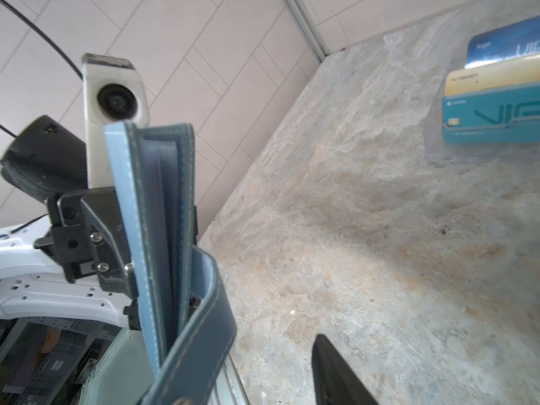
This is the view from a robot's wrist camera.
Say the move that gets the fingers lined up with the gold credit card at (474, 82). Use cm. 26.3 centimeters right and 10.1 centimeters up to line up with the gold credit card at (474, 82).
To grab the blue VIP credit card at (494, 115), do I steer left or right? Easy: right.
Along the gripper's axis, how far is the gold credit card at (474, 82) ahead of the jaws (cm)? Roughly 24.1 centimeters ahead of the tips.
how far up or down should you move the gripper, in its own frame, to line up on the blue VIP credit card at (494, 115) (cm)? Looks like 6.9 centimeters up.
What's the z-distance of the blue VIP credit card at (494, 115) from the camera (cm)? It's about 25.0 centimeters away.
